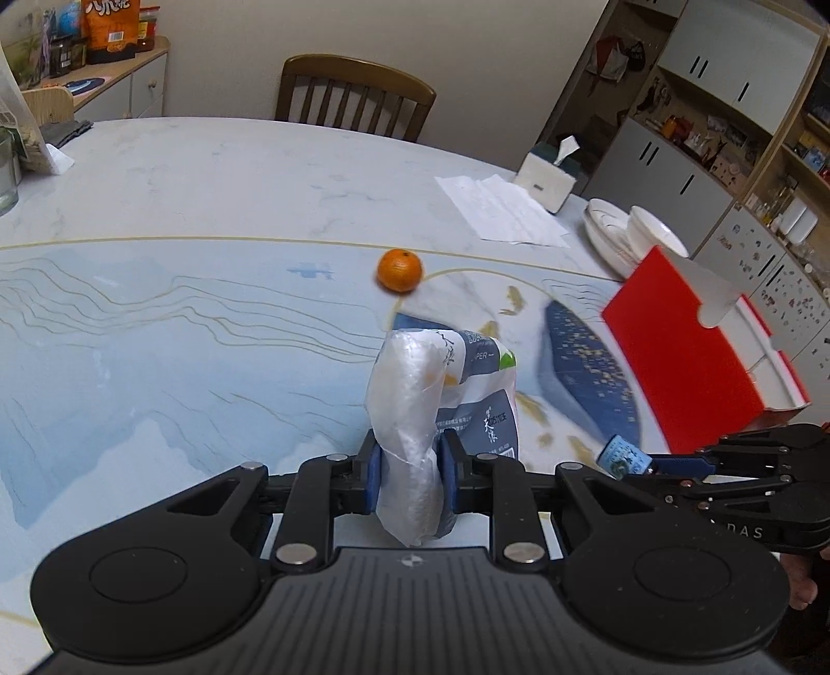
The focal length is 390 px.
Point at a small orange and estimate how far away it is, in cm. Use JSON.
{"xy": [399, 268], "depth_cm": 30.0}
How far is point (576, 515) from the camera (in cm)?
7.4
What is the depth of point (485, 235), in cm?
43.4
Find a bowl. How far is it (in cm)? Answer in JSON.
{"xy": [647, 230], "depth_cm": 45.1}
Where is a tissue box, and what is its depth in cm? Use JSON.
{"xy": [549, 184], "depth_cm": 53.9}
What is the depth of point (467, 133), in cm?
120.6
